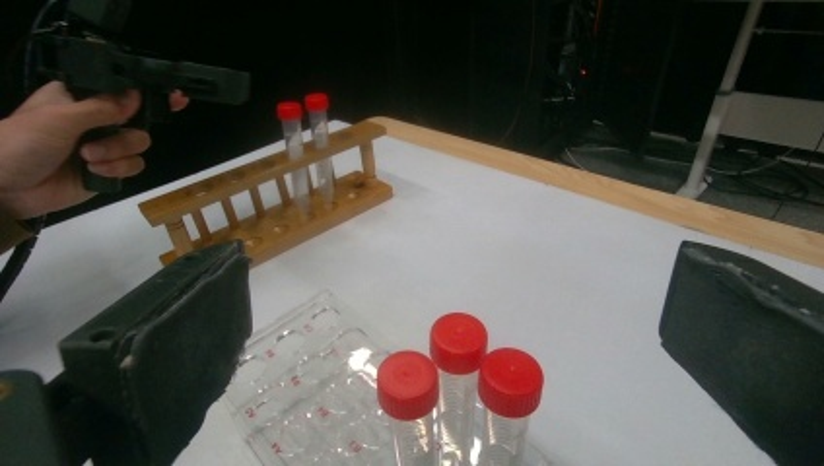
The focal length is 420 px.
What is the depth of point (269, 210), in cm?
45.8
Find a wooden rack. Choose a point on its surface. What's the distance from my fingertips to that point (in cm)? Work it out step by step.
Where the fingertips would meet: at (444, 257), depth ≈ 11.2 cm
Wooden rack: at (278, 228), depth ≈ 43.2 cm
Ahead = object depth − fingertip depth = 43.2 − 11.2 = 32.0 cm
Right of the fingertips ≈ -14.4 cm
Down from the fingertips ≈ -1.1 cm
Total distance = √(ahead² + right² + down²) = √(32.0² + (-14.4)² + (-1.1)²) = 35.1 cm
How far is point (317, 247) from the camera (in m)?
0.42
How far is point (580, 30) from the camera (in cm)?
190.2
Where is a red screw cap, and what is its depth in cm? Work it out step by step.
Location: (510, 377)
Edge pixels: (511, 348), (511, 416)
Apparent size = 416 − 348 = 68 px
Actual size ≈ 2.2 cm
Distance = focal length × actual size ÷ apparent size = 420 × 2.2 ÷ 68 = 13.6 cm
